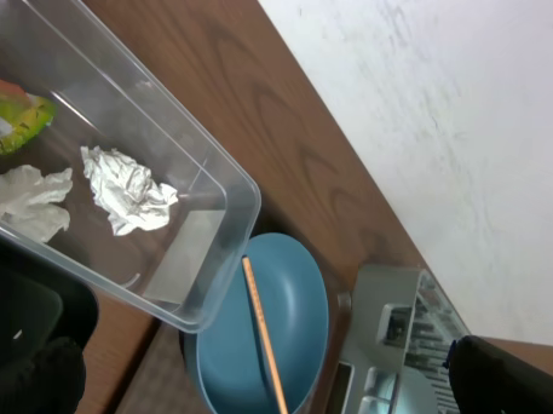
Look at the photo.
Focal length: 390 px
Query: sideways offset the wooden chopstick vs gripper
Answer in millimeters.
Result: 11 to the left
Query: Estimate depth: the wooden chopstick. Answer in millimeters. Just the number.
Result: 442
